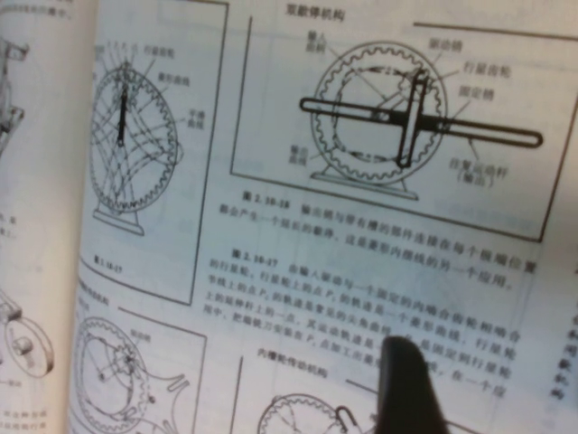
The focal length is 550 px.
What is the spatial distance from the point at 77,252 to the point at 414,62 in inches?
5.42

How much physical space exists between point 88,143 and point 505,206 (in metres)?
0.133

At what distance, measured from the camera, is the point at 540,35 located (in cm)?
11.9

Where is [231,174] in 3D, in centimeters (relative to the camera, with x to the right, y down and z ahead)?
(-1.6, -1.6, 15.8)

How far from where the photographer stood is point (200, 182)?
6.38 inches

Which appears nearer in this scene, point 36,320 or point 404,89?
point 404,89

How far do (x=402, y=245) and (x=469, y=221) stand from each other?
0.058 ft

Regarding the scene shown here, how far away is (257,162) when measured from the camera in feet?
0.506

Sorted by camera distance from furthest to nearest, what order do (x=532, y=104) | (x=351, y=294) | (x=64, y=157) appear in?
(x=64, y=157), (x=351, y=294), (x=532, y=104)

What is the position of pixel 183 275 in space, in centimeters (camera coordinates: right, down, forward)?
(-3.2, 1.4, 16.9)

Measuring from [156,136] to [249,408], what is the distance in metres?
0.087

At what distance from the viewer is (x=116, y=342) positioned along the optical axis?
18.5 centimetres

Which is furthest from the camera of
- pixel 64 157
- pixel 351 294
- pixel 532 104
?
pixel 64 157

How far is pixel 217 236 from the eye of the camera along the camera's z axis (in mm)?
163

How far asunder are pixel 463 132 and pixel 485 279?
36mm

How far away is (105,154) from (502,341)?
0.429ft

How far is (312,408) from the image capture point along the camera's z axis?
0.159m

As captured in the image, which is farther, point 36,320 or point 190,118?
point 36,320

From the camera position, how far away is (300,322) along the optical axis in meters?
0.157

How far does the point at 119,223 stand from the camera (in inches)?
7.01

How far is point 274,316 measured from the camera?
160 millimetres

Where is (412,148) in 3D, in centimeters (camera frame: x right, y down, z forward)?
(3.1, -2.0, 13.7)

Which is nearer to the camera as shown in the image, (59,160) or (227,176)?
(227,176)
